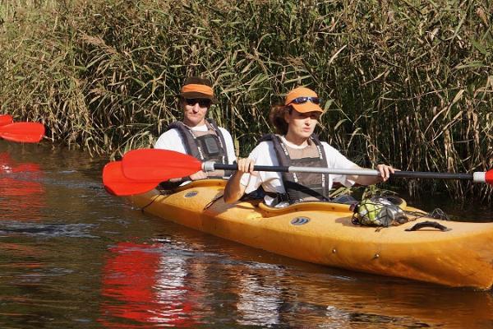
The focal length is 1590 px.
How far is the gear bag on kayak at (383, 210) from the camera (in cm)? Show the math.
Opposite edges: (352, 217), (408, 217)
True size ~ 31.8 cm
Size in pixels = 408 - 352 = 56 px
Depth = focal length * true size / size in pixels = 1590 * 31.8 / 56 = 902.9 cm
